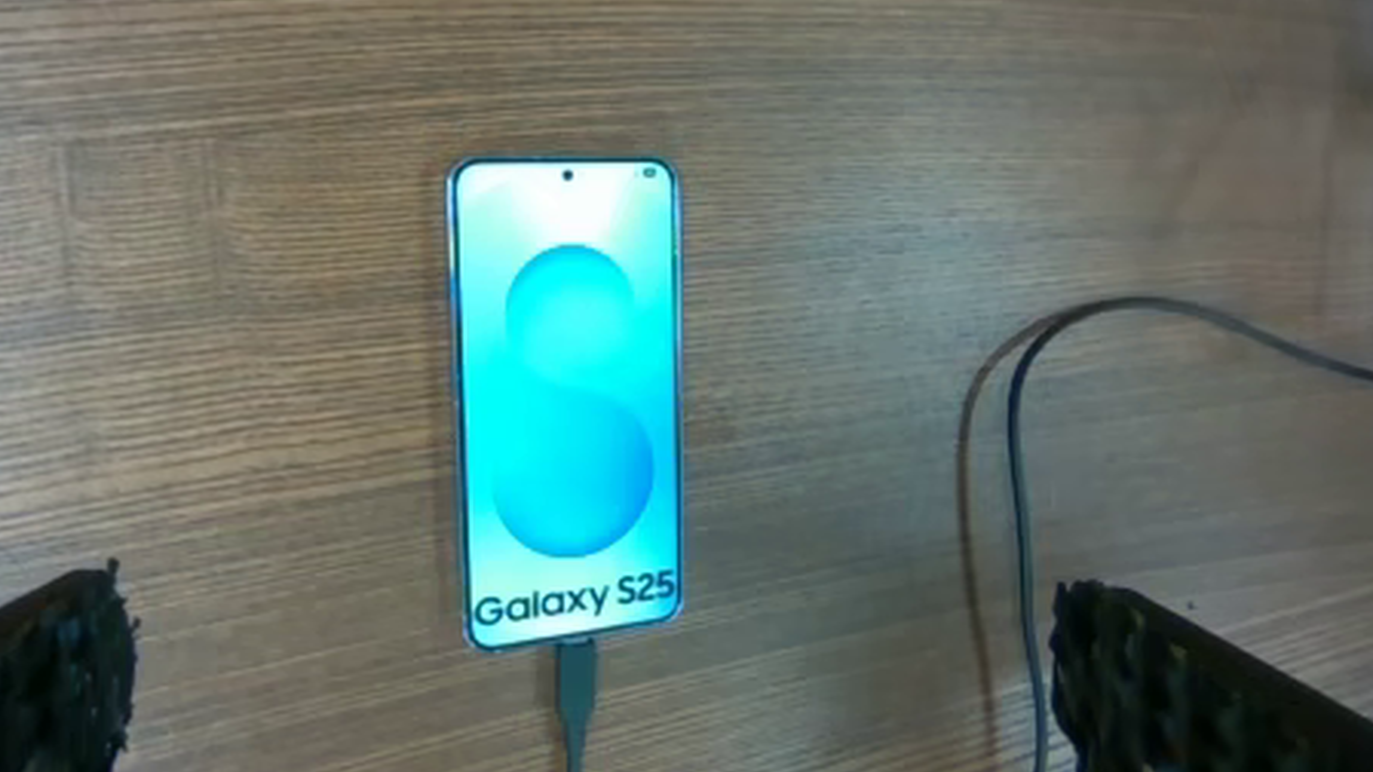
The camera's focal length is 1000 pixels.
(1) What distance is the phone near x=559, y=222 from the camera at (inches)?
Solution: 11.6 inches
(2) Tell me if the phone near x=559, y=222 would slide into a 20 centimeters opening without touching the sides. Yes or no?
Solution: yes
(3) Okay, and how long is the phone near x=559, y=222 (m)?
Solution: 0.144 meters
